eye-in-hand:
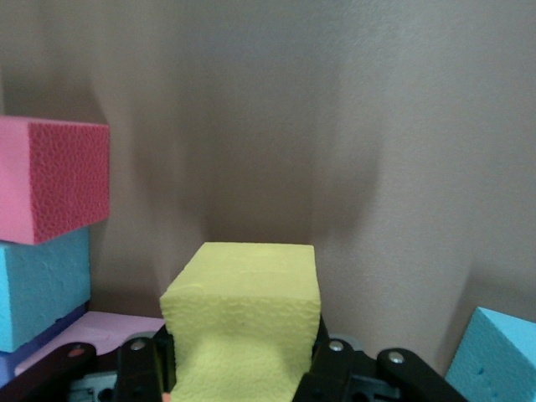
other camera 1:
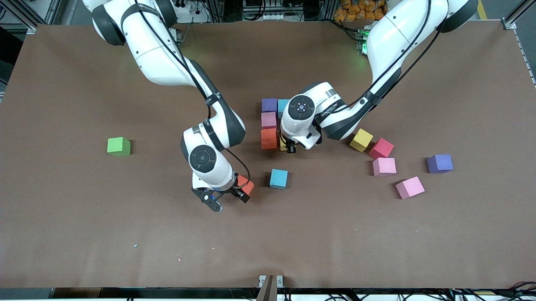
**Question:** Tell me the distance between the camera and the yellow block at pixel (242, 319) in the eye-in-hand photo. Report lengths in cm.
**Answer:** 12.0cm

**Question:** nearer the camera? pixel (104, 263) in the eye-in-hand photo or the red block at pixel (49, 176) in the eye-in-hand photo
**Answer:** the red block at pixel (49, 176) in the eye-in-hand photo

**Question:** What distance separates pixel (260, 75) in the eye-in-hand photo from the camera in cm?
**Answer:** 18.2cm

